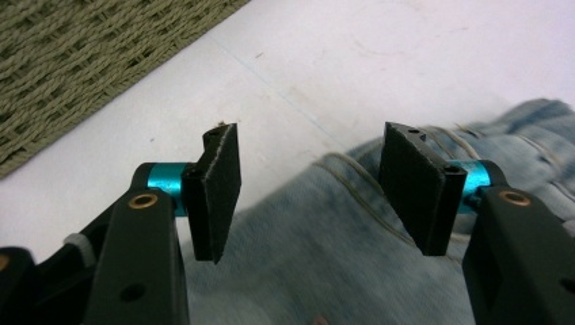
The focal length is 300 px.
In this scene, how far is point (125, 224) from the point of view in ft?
0.209

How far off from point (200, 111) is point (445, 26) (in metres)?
0.166

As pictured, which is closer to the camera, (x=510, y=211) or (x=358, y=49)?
(x=510, y=211)

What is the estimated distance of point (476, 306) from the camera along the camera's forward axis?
0.068 metres

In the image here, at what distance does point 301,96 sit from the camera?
7.03 inches

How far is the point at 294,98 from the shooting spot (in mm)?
178

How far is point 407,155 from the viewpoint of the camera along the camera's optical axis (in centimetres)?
9.3

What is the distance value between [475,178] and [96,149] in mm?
197

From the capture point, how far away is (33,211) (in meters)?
0.168

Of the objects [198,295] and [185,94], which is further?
[185,94]

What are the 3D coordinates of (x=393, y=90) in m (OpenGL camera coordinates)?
(0.063, 0.042, -0.172)

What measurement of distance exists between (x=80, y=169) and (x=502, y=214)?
205 millimetres

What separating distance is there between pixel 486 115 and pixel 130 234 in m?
0.175

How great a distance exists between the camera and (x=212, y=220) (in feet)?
0.269

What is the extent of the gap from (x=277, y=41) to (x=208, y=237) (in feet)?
0.519

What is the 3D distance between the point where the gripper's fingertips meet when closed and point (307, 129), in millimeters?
61

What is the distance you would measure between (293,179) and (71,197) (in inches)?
5.08

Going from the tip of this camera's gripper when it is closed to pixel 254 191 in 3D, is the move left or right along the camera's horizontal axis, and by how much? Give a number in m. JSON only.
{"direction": "left", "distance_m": 0.026}

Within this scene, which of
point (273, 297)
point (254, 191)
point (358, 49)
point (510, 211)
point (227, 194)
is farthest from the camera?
point (358, 49)

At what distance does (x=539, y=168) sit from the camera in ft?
0.394

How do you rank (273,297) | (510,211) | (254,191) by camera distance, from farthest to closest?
(254,191) → (273,297) → (510,211)

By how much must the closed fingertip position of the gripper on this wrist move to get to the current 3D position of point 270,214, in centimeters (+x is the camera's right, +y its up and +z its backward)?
(-1.7, -1.9, -2.9)

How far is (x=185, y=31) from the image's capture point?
0.201 m

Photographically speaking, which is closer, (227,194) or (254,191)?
(227,194)

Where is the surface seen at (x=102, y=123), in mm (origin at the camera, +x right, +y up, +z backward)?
(-119, 25, -190)

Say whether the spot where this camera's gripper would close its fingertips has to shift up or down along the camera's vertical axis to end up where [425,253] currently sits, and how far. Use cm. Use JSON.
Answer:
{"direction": "down", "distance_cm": 2.0}

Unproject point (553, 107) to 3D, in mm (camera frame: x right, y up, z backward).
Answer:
(137, 28, -150)
